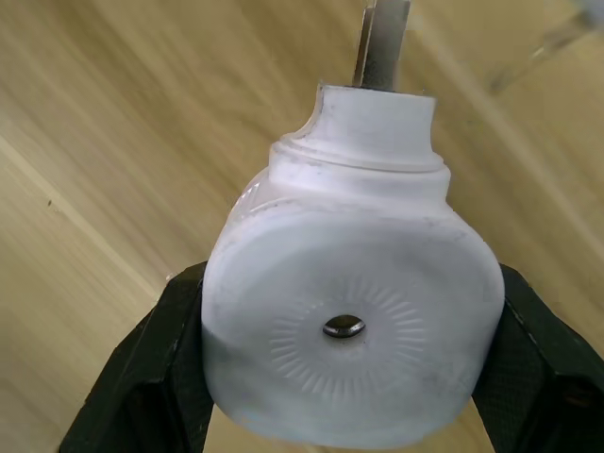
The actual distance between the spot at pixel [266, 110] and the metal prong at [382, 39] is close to 3 inches.
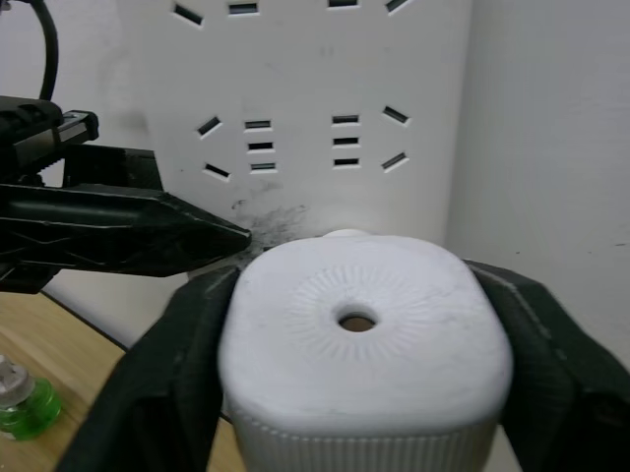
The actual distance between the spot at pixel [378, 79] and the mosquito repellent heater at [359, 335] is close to 3 inches.
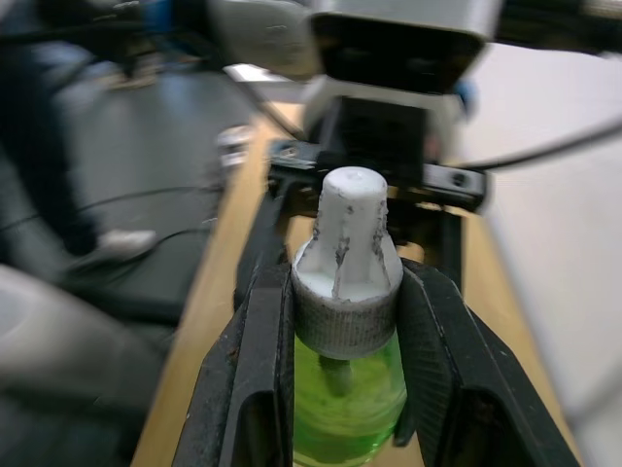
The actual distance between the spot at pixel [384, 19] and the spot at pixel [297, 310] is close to 3 inches.
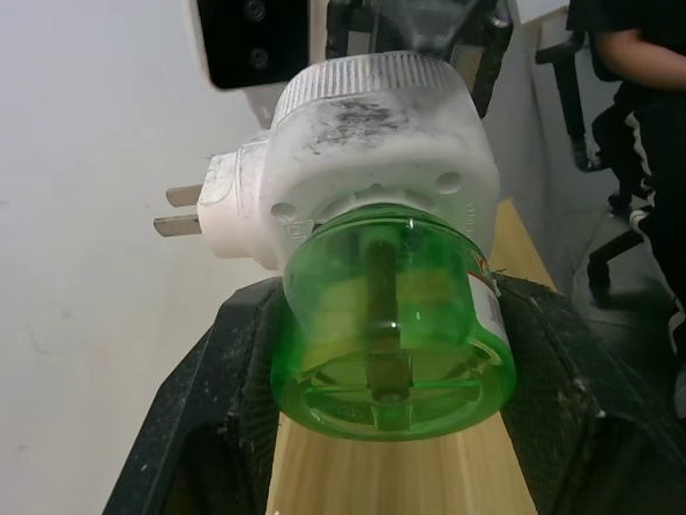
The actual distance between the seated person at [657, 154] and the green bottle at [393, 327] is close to 40 inches.
